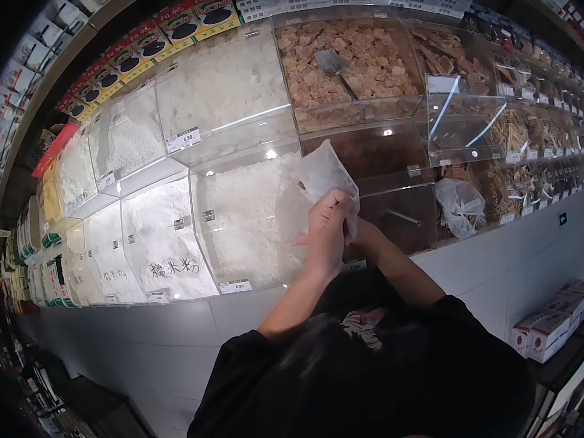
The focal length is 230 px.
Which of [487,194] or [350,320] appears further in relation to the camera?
[487,194]

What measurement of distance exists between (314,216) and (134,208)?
2.382 ft

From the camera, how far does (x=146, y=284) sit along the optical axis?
0.66 metres

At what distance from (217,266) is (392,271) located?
52.7 cm

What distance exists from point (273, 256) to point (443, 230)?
597 millimetres

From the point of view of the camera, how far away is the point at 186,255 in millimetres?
618

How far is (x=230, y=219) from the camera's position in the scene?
2.302 feet

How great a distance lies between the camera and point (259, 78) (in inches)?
19.39

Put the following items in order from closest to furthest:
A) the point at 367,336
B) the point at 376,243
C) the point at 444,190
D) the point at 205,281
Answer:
the point at 367,336 → the point at 376,243 → the point at 444,190 → the point at 205,281

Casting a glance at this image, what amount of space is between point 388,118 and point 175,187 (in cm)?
68.8

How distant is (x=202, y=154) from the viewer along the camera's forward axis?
1.943 feet

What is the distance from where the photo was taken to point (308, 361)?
0.797 ft

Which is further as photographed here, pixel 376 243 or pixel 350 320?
pixel 376 243

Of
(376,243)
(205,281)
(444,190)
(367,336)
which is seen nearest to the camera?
(367,336)

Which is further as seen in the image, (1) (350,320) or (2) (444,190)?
(2) (444,190)

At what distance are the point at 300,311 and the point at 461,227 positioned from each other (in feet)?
1.83

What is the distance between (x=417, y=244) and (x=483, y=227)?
390 millimetres

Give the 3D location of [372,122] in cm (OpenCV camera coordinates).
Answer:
(22.4, -27.7, 57.6)

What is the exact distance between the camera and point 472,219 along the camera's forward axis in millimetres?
603

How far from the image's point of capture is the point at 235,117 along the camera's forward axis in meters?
0.53

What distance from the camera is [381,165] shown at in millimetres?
590

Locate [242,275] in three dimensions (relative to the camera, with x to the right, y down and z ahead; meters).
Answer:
(-0.157, 0.174, 0.680)

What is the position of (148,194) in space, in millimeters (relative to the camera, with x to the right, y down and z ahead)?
(-504, -86, 672)
